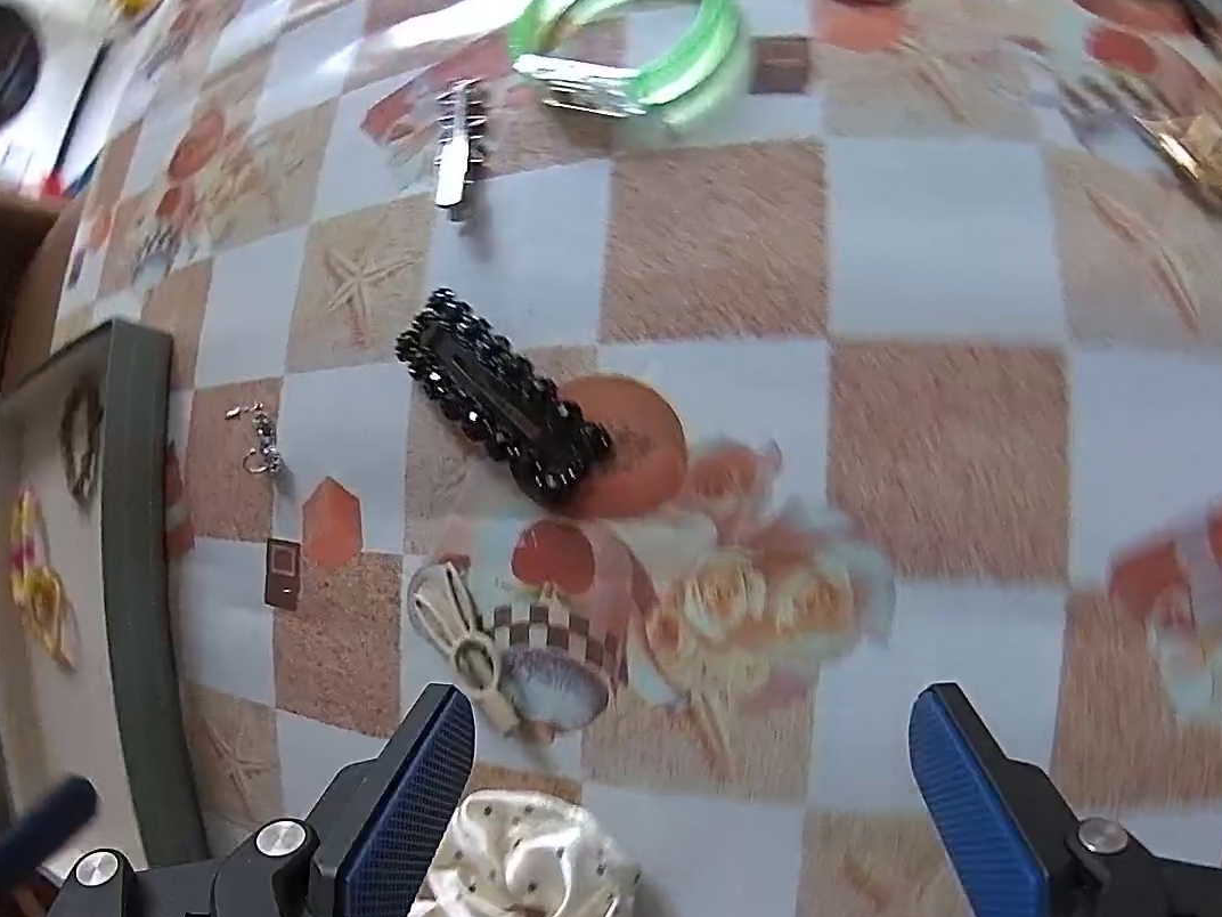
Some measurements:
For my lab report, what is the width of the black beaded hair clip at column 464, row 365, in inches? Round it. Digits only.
1
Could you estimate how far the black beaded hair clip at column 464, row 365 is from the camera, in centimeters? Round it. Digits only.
20
